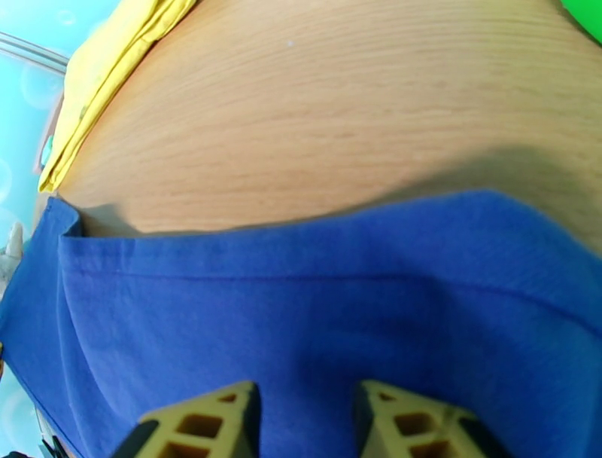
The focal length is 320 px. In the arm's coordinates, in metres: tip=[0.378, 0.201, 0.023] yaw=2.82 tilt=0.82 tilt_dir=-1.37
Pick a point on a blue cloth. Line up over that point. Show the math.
Blue cloth: pixel (301, 316)
Where the gripper would land: (328, 388)
Error right in the image ≈ -0.009 m
Error up in the image ≈ 0.024 m
Image right, in the arm's axes = (cos(yaw), sin(yaw)) = (cos(2.82), sin(2.82)) = (-0.949, 0.316)
Image up, in the arm's axes = (-sin(yaw), cos(yaw)) = (-0.316, -0.949)
Move = error right * image right + error up * image up = -0.009 * (-0.949, 0.316) + 0.024 * (-0.316, -0.949) = (0.001, -0.026) m
Target = tip + move = (0.378, 0.201) + (0.001, -0.026) = (0.379, 0.175) m
Length of the move = sqrt(0.001^2 + (-0.026)^2) = 0.026 m
Already lined up (within 0.02 m)? 0.026 >= 0.02, so no
